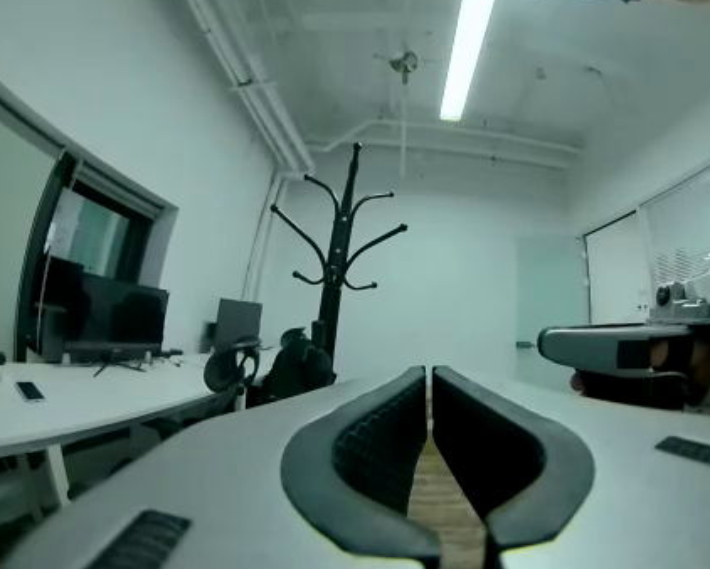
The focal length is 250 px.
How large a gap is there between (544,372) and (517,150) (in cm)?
293.0

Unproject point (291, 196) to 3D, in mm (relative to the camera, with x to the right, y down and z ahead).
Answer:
(-832, -1091, 3168)

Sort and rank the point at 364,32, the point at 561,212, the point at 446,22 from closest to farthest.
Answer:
the point at 446,22
the point at 364,32
the point at 561,212

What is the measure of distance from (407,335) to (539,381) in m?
1.708

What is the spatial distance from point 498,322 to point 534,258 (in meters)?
0.940

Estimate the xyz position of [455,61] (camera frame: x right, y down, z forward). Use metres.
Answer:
(0.587, -1.501, 1.217)

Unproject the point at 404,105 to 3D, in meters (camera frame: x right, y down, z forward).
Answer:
(0.378, -1.641, 1.952)

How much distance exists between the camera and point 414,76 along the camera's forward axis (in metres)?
2.031

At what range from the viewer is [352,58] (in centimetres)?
198.3

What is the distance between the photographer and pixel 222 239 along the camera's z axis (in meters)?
2.390

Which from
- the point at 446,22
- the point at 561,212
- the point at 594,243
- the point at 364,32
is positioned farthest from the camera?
the point at 561,212

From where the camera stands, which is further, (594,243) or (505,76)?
(594,243)

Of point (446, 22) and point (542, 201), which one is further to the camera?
point (542, 201)

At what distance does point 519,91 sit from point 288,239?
317.3cm

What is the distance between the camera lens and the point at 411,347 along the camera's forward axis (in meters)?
2.780

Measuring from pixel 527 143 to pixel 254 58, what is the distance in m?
3.264

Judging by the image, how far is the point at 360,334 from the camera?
2882 mm

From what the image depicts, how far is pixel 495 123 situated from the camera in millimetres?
2399

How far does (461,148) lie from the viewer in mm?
2721

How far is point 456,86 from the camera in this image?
142.4 centimetres

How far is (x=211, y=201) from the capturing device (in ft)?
6.921

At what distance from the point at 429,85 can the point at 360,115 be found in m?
0.987

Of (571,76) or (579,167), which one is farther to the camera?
(579,167)
